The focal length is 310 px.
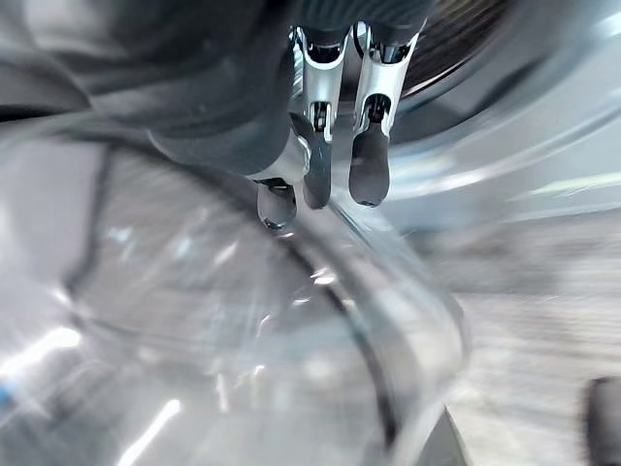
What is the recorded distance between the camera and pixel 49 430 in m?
0.145

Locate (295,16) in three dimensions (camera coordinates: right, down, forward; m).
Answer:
(0.000, -0.047, 0.063)

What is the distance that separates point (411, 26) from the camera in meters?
0.082

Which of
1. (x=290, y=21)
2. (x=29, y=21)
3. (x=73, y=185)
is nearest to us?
(x=29, y=21)

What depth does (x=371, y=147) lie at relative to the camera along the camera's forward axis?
0.121m

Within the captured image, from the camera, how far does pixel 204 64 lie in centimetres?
4.8

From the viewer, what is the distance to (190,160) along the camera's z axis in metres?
0.078

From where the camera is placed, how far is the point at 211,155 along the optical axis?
0.076 meters

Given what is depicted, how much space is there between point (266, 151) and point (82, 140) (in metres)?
0.190

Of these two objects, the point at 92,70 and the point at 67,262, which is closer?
the point at 92,70

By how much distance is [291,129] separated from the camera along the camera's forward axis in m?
0.090

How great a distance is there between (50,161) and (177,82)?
220 millimetres

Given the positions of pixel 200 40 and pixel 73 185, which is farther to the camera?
pixel 73 185

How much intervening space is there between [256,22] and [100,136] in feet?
0.678

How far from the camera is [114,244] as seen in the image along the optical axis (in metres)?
0.226

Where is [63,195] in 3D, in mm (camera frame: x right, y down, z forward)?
(-163, -36, 215)

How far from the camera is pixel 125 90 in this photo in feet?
0.170

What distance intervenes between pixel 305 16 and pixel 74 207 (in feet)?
0.724

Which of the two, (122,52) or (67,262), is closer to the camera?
(122,52)

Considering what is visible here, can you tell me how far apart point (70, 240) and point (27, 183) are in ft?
0.156

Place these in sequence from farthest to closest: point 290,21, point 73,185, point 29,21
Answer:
point 73,185, point 290,21, point 29,21

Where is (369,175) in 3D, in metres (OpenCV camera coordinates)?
(0.029, -0.028, 0.121)

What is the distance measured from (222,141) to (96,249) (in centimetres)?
20.2
